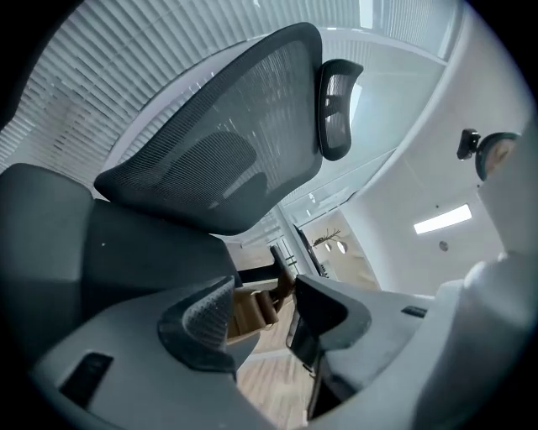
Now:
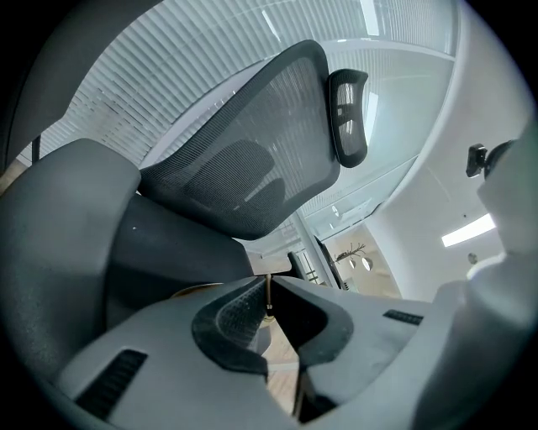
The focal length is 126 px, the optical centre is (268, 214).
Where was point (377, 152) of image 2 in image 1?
[357, 144]
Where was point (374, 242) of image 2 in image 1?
[348, 227]
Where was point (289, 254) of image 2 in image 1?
[272, 246]
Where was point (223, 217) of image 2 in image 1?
[200, 215]
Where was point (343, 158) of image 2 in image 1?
[326, 150]
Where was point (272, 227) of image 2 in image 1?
[253, 222]
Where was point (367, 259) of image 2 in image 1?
[342, 243]
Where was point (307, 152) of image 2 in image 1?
[290, 144]
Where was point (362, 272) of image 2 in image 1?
[338, 255]
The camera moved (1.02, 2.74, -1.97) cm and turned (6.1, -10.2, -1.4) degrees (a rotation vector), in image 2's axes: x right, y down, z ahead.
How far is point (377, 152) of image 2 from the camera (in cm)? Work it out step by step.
Match in image 1: (357, 144)
Lens distortion: too large to triangulate
Depth ≈ 67.1 cm
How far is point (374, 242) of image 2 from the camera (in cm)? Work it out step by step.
Match in image 1: (348, 227)
Lens distortion: too large to triangulate
Depth ≈ 257.2 cm
